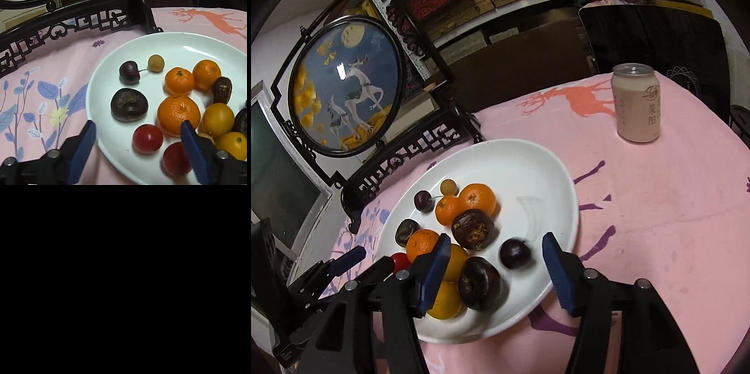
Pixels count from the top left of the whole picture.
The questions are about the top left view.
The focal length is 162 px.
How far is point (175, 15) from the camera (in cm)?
41.0
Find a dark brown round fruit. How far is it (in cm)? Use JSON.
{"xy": [129, 108], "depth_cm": 16.7}
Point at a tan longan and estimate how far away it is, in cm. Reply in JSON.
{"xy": [156, 63], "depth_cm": 22.9}
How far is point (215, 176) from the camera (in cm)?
6.1
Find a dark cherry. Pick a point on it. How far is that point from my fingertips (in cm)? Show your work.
Where the fingertips would meet: pixel (136, 122), depth ≈ 13.1 cm
Dark cherry: pixel (129, 72), depth ≈ 21.0 cm
Ahead = object depth - fingertip depth = 21.0 - 13.1 = 7.9 cm
Right of the fingertips ≈ -1.0 cm
Down from the fingertips ≈ -4.5 cm
Distance = √(ahead² + right² + down²) = √(7.9² + (-1.0)² + (-4.5)²) = 9.1 cm
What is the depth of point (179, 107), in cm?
15.2
